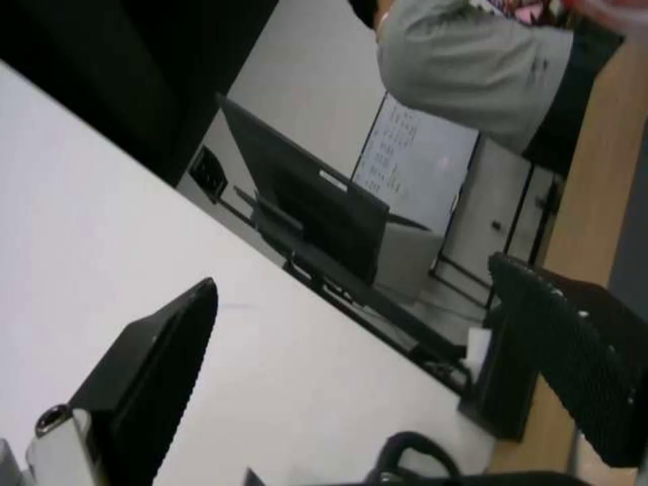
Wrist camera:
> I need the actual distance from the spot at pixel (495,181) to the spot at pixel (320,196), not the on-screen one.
2.534 m
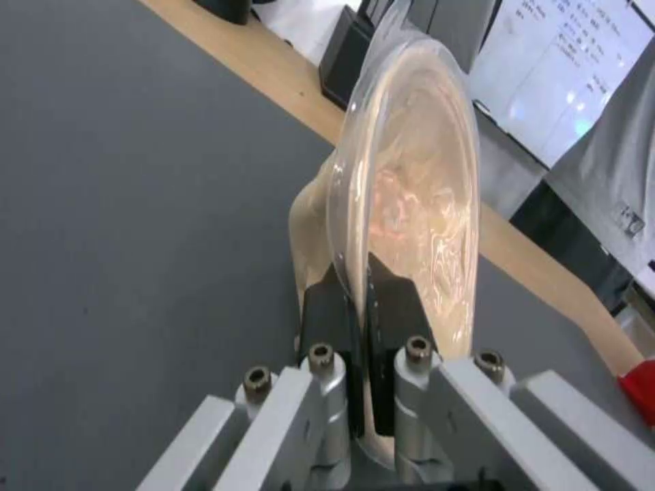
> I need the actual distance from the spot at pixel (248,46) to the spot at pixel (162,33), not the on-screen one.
0.152 m
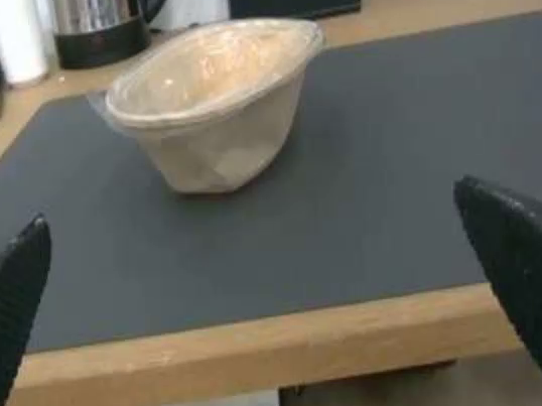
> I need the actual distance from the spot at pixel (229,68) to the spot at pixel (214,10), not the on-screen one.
0.429 m
